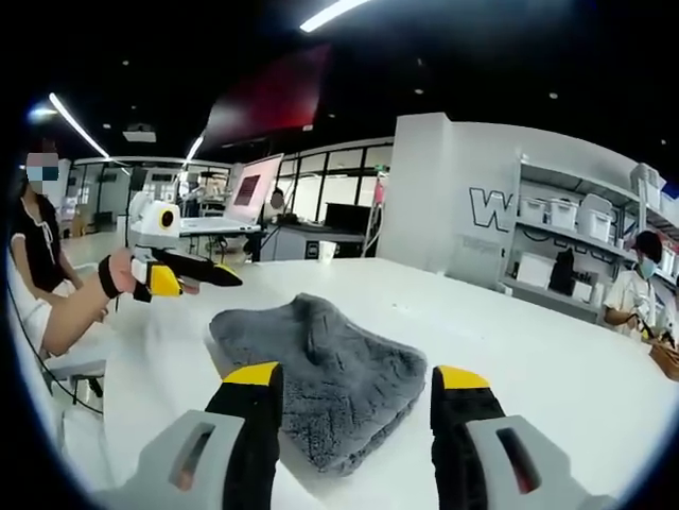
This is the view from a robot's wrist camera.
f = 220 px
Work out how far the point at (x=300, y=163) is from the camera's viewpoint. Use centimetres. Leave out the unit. 455.5
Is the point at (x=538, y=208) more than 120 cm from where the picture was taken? Yes
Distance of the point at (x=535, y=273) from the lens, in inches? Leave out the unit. 64.8
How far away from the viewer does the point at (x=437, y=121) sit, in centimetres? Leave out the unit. 227.8
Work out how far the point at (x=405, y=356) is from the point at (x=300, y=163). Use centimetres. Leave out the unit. 509.9
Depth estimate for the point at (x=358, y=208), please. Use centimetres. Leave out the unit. 309.0
